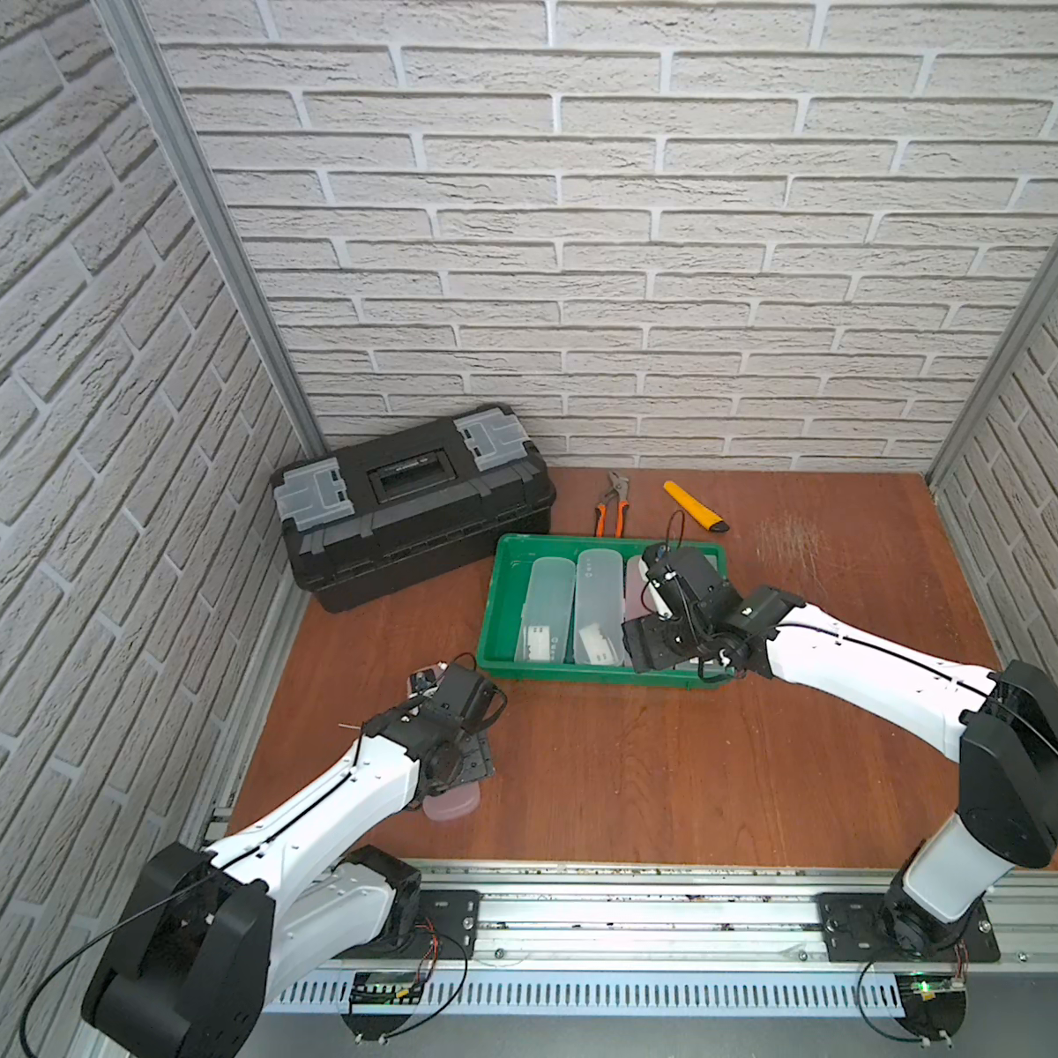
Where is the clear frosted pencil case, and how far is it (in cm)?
(542, 637), 98.0 cm
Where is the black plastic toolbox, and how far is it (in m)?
(353, 519), 0.928 m
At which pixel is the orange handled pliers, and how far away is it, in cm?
(621, 484), 120.5 cm
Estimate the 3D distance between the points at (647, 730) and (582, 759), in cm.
10.2
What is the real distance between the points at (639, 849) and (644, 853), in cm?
0.7
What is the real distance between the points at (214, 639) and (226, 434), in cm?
30.0
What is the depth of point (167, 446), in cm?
80.7
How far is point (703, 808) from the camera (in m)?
0.848
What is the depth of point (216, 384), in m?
0.917
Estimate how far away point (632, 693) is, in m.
0.948
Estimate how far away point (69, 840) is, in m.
0.669
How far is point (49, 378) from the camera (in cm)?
63.0
